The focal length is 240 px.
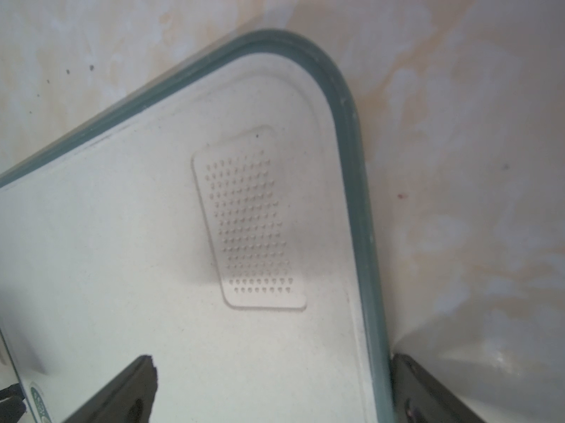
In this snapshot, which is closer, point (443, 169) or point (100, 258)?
point (443, 169)

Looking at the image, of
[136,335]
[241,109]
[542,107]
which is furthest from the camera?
[136,335]

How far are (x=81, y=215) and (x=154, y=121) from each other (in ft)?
0.297

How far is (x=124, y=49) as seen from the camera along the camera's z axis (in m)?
0.116

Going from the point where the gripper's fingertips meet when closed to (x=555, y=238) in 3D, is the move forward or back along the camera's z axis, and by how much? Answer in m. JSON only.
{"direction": "back", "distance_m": 0.023}

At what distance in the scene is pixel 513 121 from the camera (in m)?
0.068

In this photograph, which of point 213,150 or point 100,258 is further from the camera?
point 100,258

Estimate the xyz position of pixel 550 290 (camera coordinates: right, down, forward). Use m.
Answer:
(0.081, 0.022, 0.074)

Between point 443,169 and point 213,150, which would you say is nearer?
point 443,169

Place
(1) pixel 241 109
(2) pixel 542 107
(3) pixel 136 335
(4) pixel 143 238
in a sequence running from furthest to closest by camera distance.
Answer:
(3) pixel 136 335 → (4) pixel 143 238 → (1) pixel 241 109 → (2) pixel 542 107

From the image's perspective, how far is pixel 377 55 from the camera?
77mm

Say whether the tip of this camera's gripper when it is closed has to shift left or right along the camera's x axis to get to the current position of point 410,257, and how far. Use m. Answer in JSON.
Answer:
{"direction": "right", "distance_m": 0.048}

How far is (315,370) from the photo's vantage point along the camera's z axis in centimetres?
11.1

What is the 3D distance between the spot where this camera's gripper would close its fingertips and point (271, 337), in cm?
2.4

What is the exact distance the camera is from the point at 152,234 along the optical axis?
129 millimetres

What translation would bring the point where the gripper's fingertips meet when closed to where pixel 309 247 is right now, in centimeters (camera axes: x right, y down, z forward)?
(1.3, -3.9, 0.6)

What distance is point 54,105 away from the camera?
14.9 cm

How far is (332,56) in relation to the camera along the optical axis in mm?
81

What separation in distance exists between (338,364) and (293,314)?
28 millimetres

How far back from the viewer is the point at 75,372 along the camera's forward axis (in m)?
0.203

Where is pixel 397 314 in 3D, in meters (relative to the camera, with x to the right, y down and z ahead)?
(0.045, 0.038, 0.093)

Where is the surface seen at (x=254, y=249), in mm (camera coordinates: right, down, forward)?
(-13, 17, 110)

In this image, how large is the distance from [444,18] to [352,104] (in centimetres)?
3.0

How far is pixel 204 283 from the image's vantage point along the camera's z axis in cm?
12.4

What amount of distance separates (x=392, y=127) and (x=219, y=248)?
0.088 meters

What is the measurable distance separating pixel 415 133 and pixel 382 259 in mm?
43

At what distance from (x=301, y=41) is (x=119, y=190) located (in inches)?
4.65
